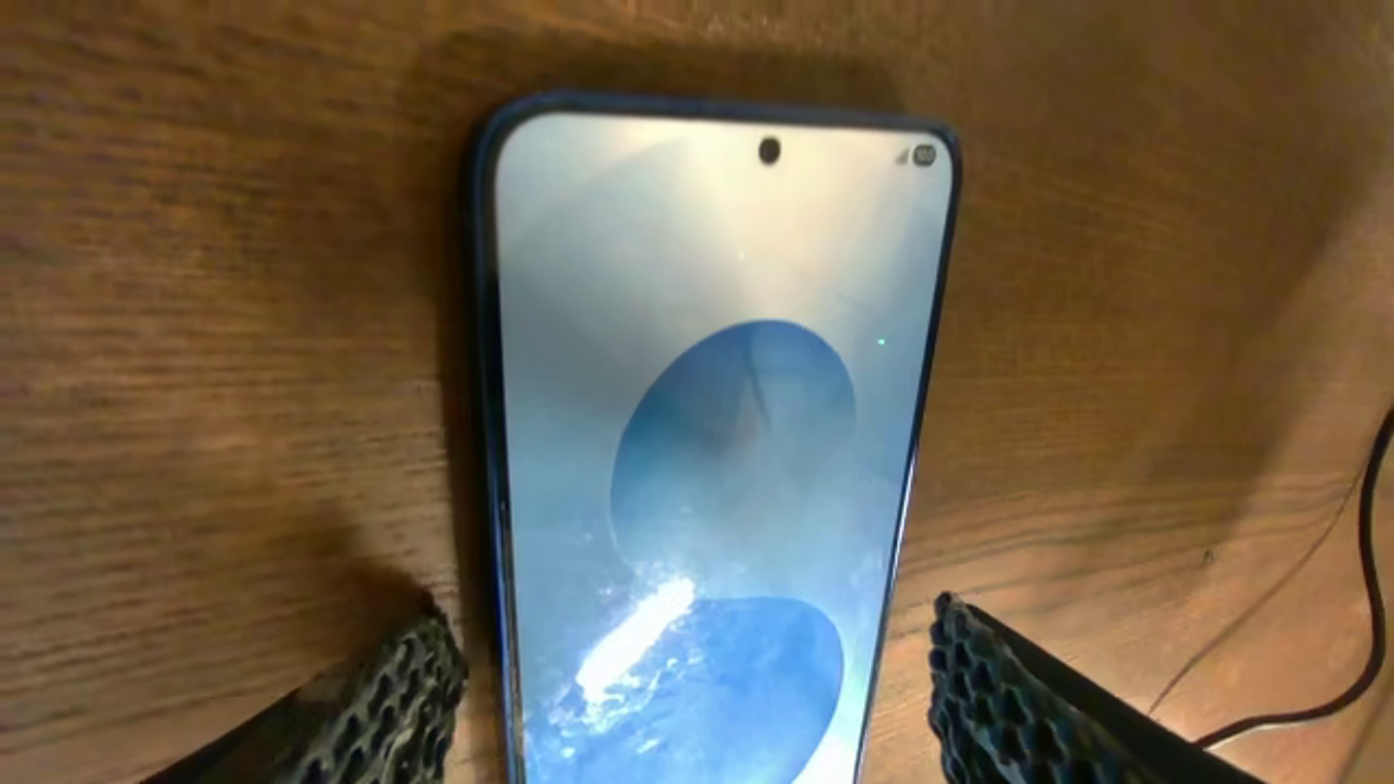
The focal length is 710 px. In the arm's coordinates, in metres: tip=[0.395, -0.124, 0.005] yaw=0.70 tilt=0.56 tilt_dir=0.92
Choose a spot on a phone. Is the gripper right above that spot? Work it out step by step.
Phone: pixel (698, 708)
Where the gripper would land: (651, 598)
Offset right in the picture ~ 0.009 m
Offset up in the picture ~ -0.026 m
Picture right, in the arm's axes = (cos(yaw), sin(yaw)) = (cos(0.70), sin(0.70)) = (0.765, 0.644)
Picture up, in the arm's axes = (-sin(yaw), cos(yaw)) = (-0.644, 0.765)
Move = offset right * picture right + offset up * picture up = 0.009 * (0.765, 0.644) + (-0.026) * (-0.644, 0.765) = (0.024, -0.014) m
Target = tip + move = (0.395, -0.124) + (0.024, -0.014) = (0.419, -0.138) m
Length of the move = sqrt(0.024**2 + (-0.014)**2) = 0.028 m
Lined up (within 0.02 m)? 0.028 >= 0.02, so no
